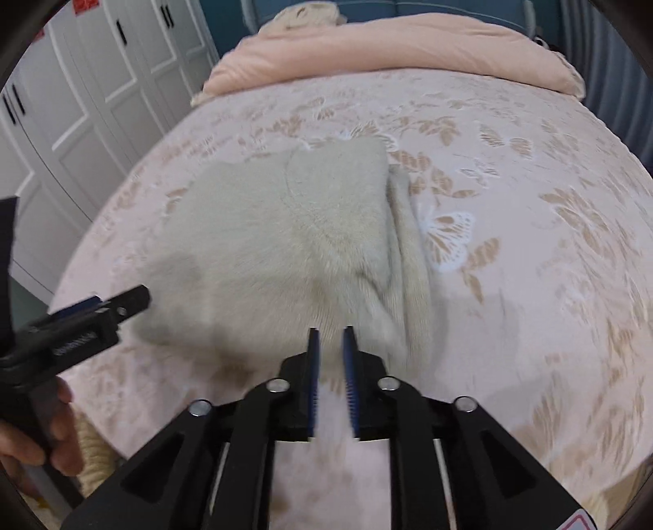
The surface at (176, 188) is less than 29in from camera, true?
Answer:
Yes
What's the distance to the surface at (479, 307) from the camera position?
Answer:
Approximately 191mm
